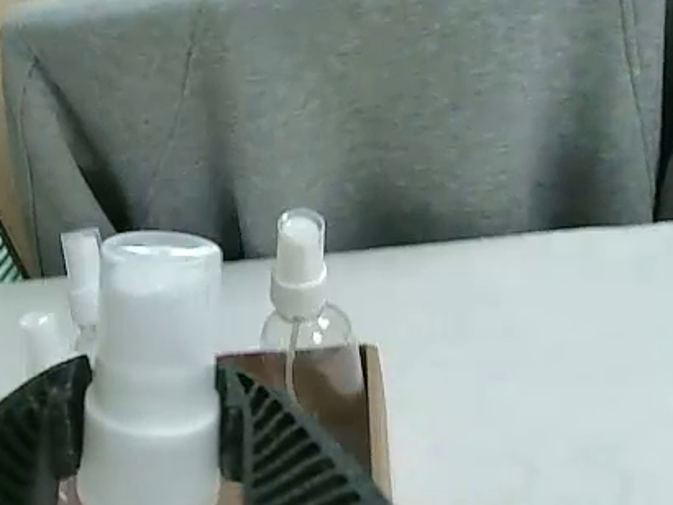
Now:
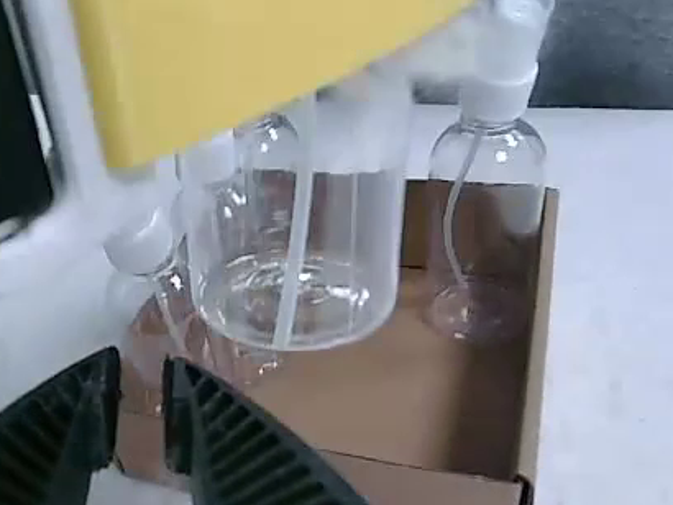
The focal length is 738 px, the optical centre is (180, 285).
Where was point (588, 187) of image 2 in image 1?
[407, 321]
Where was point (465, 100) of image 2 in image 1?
[276, 301]
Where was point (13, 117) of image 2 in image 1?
moved
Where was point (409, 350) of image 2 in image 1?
hidden
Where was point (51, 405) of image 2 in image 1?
on the gripper
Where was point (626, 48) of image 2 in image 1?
[415, 193]
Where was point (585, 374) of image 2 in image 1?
[431, 503]
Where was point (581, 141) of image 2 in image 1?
[395, 278]
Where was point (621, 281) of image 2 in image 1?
[446, 407]
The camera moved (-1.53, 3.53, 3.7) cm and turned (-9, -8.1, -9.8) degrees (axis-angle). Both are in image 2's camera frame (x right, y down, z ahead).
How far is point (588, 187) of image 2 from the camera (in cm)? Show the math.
In image 1: (407, 321)
Lens distortion: small
Without the rotation = (407, 321) rotated by (9, 8.1, 9.8) degrees = (527, 254)
Parallax in y = 254 - 187 = 67 px
Pixels from centre = 254 - 285 = -31 px
Depth = (focal length * move down - pixels from centre * move ahead) / parallax = (738 * 3.53 - (-31) * 3.7) / 67 = (2605.14 - (-114.7)) / 67 = 2719.84 / 67 = 40.6 cm
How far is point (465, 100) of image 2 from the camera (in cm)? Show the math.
In image 1: (276, 301)
Lens distortion: small
Without the rotation = (276, 301) rotated by (9, 8.1, 9.8) degrees = (391, 210)
Parallax in y = 210 - 100 = 110 px
Pixels from centre = 210 - 285 = -75 px
Depth = (focal length * move down - pixels from centre * move ahead) / parallax = (738 * 3.53 - (-75) * 3.7) / 110 = (2605.14 - (-277.5)) / 110 = 2882.64 / 110 = 26.2 cm
